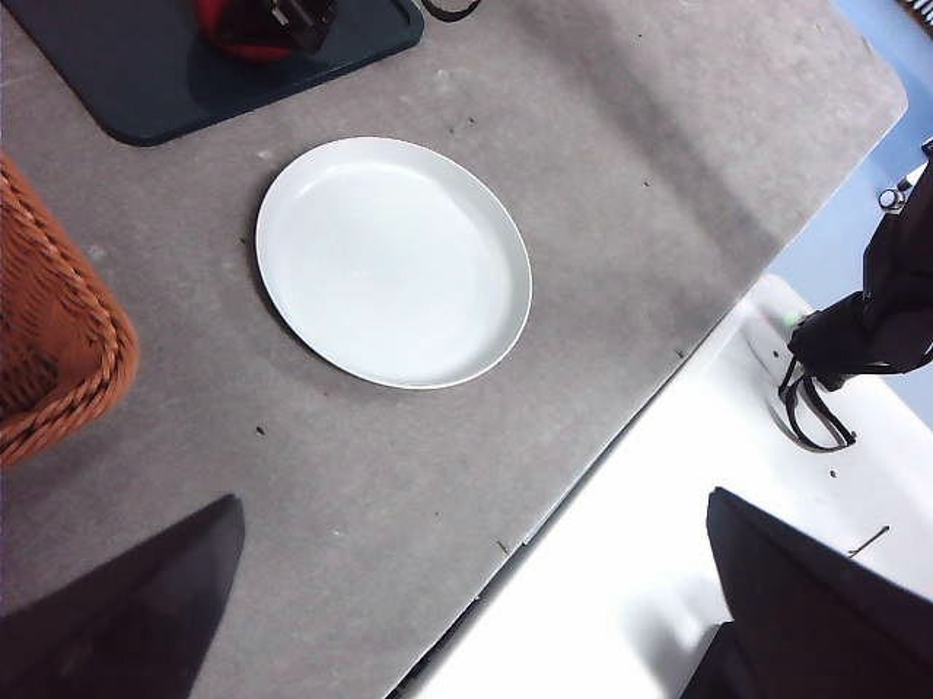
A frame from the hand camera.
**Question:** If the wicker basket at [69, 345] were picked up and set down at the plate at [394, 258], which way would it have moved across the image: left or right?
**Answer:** right

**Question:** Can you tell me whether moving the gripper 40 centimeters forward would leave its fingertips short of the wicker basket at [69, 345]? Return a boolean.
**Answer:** false

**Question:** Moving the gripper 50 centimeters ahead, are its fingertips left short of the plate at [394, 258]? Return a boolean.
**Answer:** false

